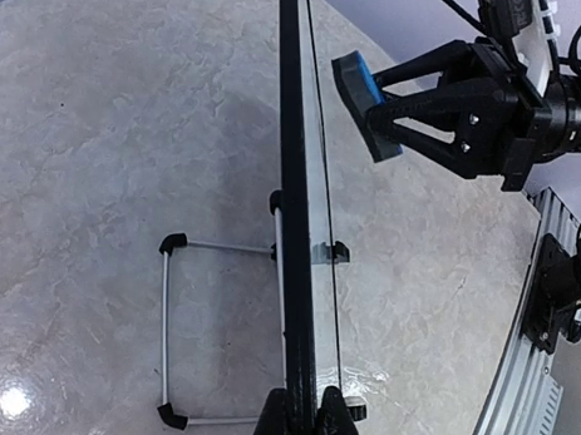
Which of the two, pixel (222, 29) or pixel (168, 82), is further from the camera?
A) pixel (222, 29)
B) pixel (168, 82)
A

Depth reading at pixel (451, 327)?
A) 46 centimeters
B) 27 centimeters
A

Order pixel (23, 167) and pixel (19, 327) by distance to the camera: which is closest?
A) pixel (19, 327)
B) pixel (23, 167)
A

